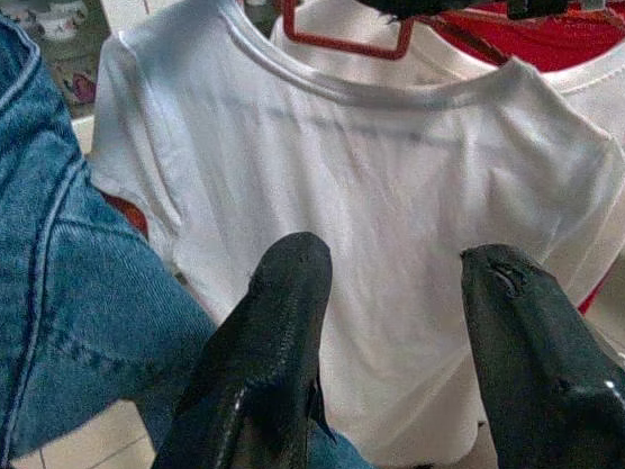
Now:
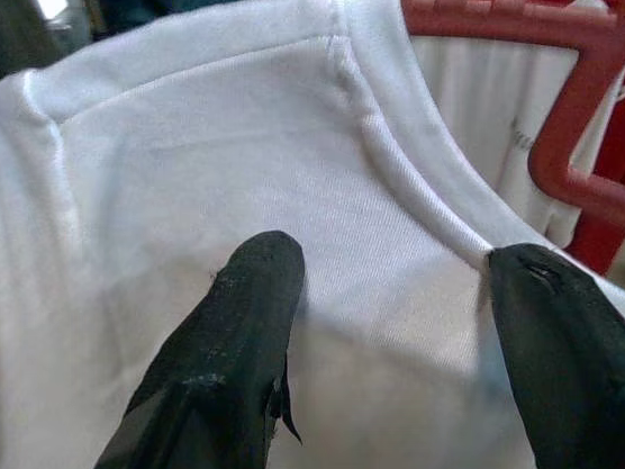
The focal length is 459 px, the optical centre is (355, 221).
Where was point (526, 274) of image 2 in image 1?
on the gripper
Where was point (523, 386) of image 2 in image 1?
on the gripper
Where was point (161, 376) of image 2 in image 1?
on the gripper
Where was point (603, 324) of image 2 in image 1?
on the gripper
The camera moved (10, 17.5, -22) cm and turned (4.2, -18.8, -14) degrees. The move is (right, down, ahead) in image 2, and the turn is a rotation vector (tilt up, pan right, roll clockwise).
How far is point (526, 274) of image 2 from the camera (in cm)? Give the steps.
In image 1: it moves with the camera, so can't triangulate
Depth by eye ~ 8.3 cm
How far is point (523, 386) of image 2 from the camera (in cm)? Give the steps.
In image 1: it moves with the camera, so can't triangulate
Depth by eye ~ 8.0 cm
